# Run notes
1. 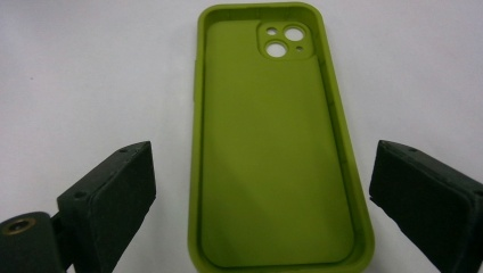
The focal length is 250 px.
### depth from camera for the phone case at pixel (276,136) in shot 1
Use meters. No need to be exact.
0.13

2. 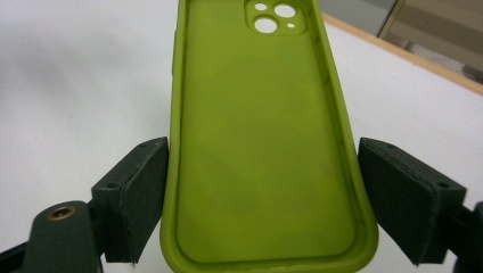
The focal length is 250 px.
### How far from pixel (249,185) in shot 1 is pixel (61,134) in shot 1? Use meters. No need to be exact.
0.10

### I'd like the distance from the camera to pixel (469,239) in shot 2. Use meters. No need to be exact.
0.06

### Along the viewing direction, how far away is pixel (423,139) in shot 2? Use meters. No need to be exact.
0.23

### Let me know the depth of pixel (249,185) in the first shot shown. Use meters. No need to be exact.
0.12

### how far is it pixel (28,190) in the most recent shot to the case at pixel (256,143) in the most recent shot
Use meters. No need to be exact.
0.15

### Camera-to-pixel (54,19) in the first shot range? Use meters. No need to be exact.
0.17

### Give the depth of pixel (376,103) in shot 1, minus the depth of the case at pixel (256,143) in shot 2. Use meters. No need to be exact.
0.05

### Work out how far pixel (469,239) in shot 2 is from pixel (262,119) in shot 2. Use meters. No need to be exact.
0.07

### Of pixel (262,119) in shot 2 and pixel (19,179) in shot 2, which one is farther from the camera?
pixel (19,179) in shot 2

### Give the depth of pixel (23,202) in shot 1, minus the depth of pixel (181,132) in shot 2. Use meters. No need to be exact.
0.03

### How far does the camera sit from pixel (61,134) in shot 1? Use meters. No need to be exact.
0.13

